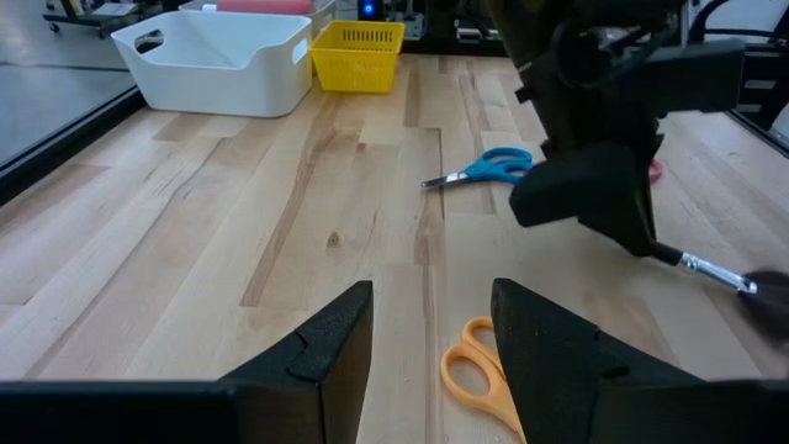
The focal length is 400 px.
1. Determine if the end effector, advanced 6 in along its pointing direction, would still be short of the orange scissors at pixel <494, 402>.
No
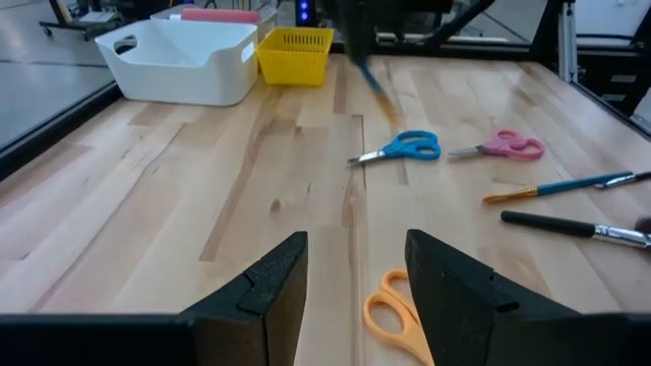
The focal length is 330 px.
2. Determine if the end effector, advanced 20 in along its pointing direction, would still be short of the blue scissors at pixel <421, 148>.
No
